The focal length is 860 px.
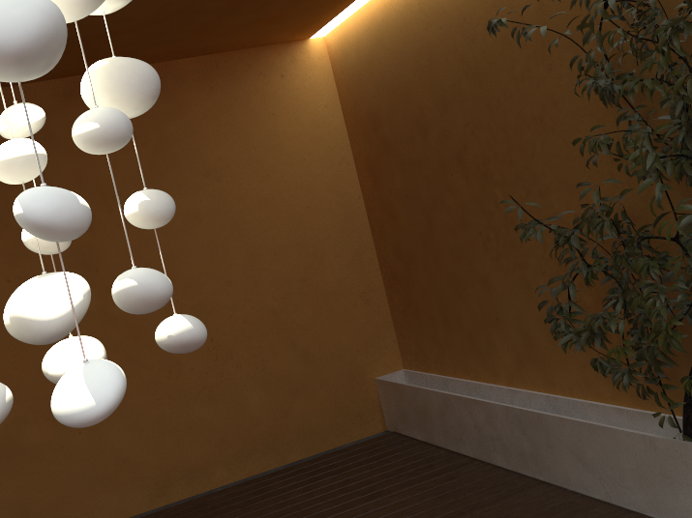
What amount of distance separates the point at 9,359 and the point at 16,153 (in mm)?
4767

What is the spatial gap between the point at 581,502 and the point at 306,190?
118 inches

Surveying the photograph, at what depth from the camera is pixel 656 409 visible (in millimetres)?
4164

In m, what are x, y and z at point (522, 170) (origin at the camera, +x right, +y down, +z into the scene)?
(0.94, -0.47, 4.64)

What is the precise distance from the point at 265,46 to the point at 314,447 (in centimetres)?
296

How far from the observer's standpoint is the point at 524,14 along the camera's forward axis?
4.31 metres

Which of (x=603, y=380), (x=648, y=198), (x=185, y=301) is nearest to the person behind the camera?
(x=648, y=198)

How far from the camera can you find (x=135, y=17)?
4722 millimetres

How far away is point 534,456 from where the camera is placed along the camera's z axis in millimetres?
4748

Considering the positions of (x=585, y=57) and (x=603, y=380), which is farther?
(x=603, y=380)

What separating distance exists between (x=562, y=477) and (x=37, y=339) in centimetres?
389

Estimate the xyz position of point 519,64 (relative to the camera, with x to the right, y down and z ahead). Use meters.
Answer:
(0.89, -1.00, 4.44)

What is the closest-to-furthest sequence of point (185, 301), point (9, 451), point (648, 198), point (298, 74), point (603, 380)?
point (648, 198) < point (603, 380) < point (9, 451) < point (185, 301) < point (298, 74)

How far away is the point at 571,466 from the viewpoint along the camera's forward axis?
4457 millimetres

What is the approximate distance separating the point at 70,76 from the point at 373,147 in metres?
2.17

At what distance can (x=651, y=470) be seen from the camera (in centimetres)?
391

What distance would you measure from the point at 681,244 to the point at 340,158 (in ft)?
11.8

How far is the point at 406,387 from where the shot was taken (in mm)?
6027

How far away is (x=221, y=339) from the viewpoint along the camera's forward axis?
6.05 m

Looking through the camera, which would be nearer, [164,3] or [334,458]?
[164,3]

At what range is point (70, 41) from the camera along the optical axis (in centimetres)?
485

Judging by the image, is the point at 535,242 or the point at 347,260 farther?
the point at 347,260

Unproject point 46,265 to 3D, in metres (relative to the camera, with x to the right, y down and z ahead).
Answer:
(-1.99, 0.04, 5.61)
